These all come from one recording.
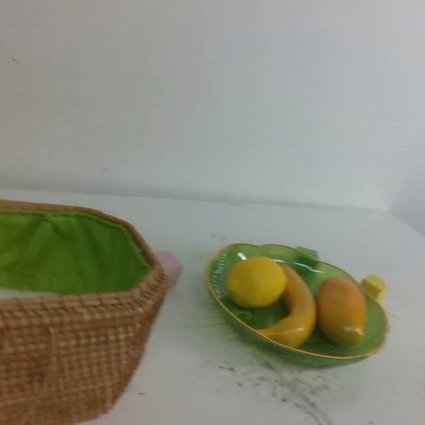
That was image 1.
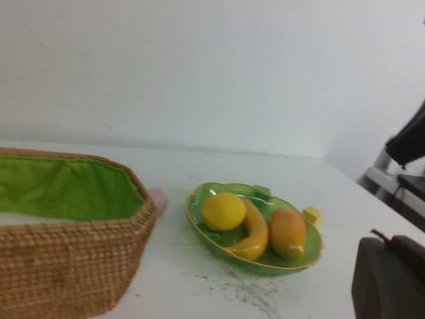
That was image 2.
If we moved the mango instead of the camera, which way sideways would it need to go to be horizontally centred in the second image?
Left
